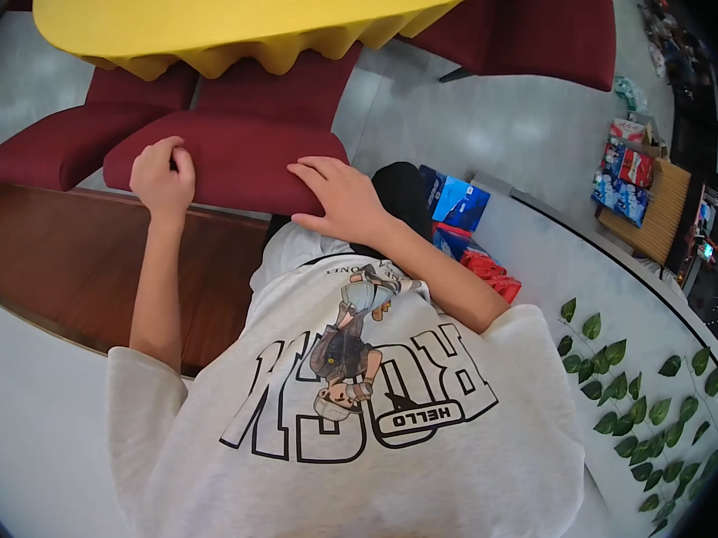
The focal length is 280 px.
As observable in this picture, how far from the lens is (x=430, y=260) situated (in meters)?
0.339

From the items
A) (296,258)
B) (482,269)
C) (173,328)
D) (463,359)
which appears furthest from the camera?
(482,269)

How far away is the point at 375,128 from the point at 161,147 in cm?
119.3

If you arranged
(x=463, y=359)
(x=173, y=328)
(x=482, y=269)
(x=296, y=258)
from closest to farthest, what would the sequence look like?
(x=463, y=359) → (x=173, y=328) → (x=296, y=258) → (x=482, y=269)

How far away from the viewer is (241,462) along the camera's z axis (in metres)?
0.143

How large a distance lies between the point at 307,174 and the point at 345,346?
23.2 centimetres

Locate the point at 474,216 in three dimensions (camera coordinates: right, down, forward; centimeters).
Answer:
(58.7, -26.4, 129.6)

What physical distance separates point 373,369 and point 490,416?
0.359 feet

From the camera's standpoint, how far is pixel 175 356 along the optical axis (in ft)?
0.986

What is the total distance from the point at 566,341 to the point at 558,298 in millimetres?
183

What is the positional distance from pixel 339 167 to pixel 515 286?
3.048 feet

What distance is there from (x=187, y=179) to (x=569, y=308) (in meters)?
1.097

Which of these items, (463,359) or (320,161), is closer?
(463,359)

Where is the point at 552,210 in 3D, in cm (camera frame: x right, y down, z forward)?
(84.8, -24.9, 97.2)

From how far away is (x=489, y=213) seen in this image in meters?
1.272

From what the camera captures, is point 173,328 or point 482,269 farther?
point 482,269

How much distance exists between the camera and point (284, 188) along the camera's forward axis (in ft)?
1.177

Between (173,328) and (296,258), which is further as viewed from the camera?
(296,258)

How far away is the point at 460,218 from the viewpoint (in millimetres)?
1274

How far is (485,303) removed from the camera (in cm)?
32.9

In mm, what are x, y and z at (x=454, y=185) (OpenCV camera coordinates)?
(451, -386, 1194)

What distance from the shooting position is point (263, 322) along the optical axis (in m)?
0.273

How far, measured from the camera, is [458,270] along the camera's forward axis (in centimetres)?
33.9
